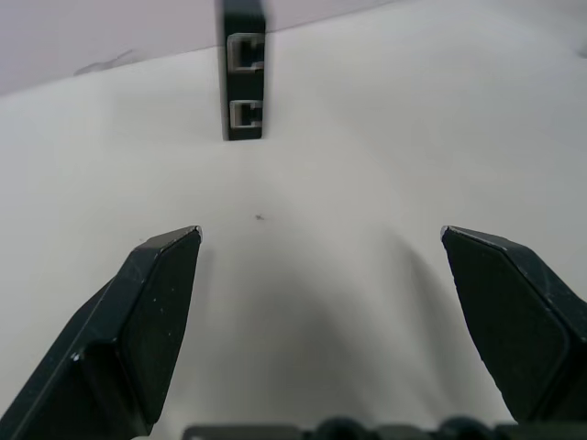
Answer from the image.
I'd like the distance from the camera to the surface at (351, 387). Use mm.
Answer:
102 mm.
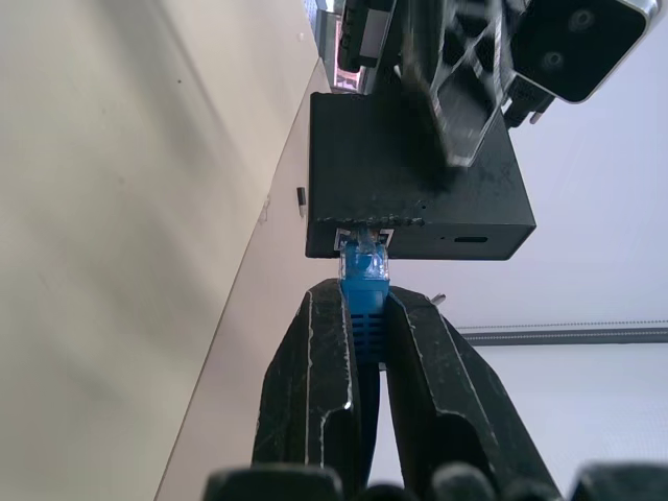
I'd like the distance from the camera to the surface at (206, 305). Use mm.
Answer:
233 mm.
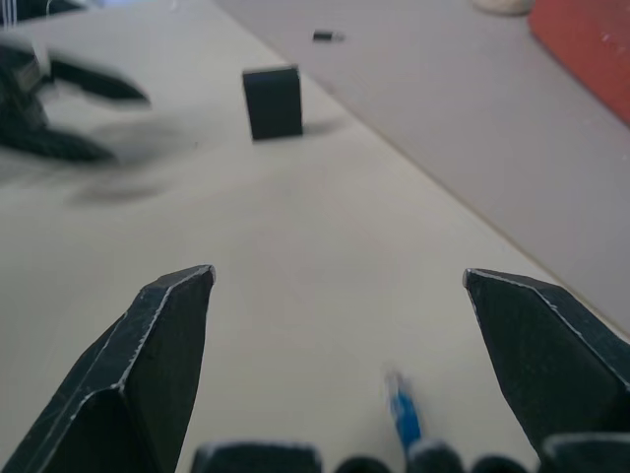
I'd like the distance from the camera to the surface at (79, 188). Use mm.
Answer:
276 mm.
